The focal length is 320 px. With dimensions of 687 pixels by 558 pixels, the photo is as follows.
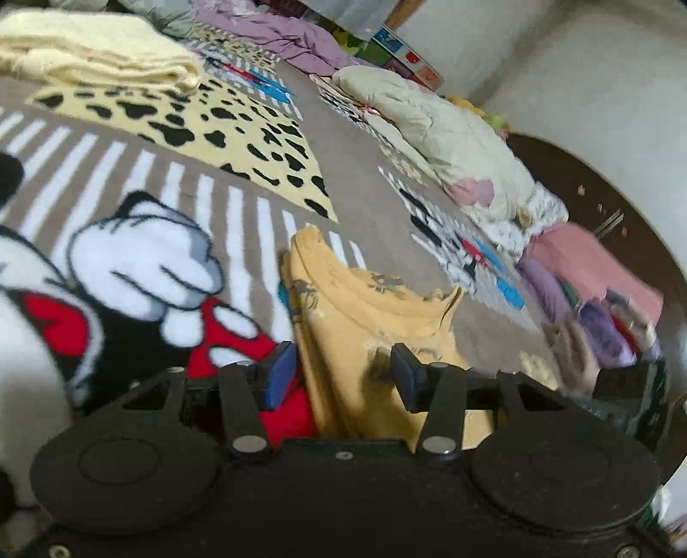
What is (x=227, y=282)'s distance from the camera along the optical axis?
15.9 centimetres

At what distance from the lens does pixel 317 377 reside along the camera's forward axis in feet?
0.489

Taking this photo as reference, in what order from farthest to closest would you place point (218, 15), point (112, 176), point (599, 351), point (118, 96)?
point (218, 15), point (599, 351), point (118, 96), point (112, 176)

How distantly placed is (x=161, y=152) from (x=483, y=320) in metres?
0.397

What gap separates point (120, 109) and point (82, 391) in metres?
0.230

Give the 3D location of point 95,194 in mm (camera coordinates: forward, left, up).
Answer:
(130, 136, 44)

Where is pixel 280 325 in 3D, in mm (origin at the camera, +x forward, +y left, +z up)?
(164, 34, -25)

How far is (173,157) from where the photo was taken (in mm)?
194

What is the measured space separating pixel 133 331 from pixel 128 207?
76mm

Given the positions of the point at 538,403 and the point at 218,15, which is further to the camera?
the point at 218,15

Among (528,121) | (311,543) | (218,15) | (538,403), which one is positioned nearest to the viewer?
(311,543)

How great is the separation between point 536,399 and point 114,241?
7.08 inches

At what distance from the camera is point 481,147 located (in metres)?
0.922

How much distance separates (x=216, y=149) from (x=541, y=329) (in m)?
0.719

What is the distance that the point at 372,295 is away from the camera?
197 mm

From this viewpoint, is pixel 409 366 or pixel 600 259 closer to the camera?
pixel 409 366

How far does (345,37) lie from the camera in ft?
4.181

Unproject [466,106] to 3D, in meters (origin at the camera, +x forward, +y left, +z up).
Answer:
(1.495, -0.670, 0.935)

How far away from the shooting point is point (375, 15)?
3.845ft

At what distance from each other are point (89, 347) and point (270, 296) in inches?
4.01

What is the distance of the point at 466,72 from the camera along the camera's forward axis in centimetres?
156.6

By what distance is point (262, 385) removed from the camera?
10.1 centimetres
